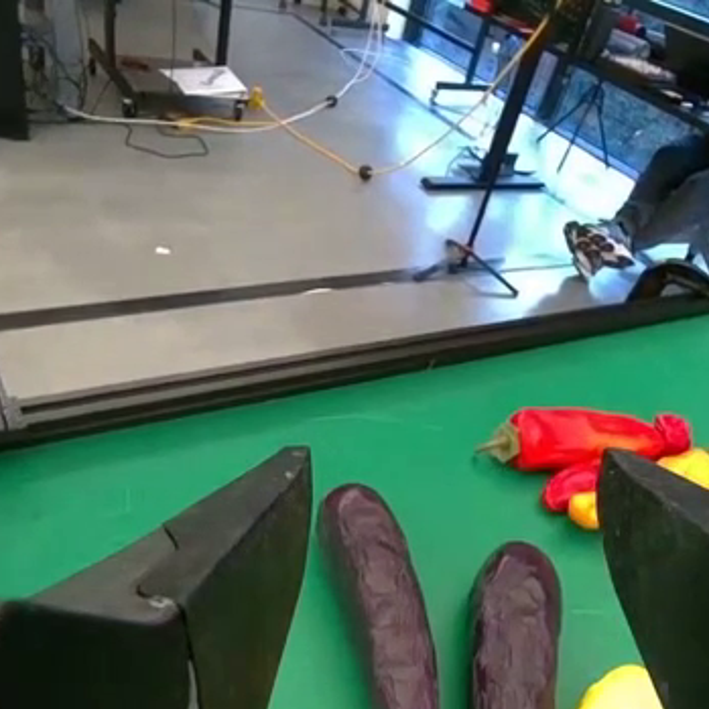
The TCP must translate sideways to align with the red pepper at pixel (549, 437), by 9 centimetres to the right.
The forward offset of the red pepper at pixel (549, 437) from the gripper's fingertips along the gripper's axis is 27 centimetres.
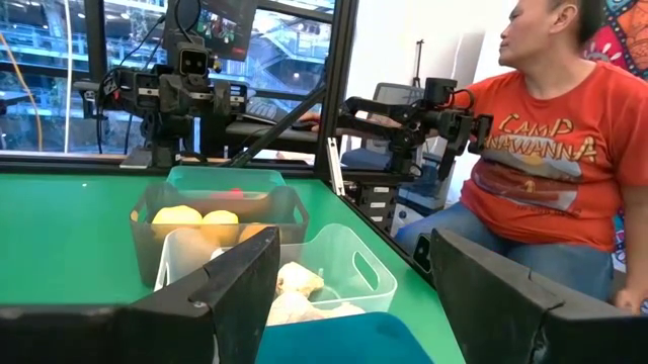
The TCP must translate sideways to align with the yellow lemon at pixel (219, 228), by 12 centimetres to the left.
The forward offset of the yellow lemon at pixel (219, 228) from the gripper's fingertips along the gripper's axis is 21 centimetres.
